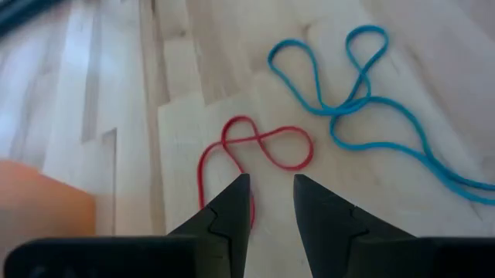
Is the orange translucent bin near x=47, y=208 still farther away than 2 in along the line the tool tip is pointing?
no
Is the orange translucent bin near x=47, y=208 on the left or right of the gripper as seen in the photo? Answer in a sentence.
The orange translucent bin near x=47, y=208 lies to the gripper's left.
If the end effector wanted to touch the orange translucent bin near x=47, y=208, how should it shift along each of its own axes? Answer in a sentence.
In the gripper frame, the offset from the fingertips to the orange translucent bin near x=47, y=208 is 5.5 in to the left, 1.6 in down and 1.5 in forward.
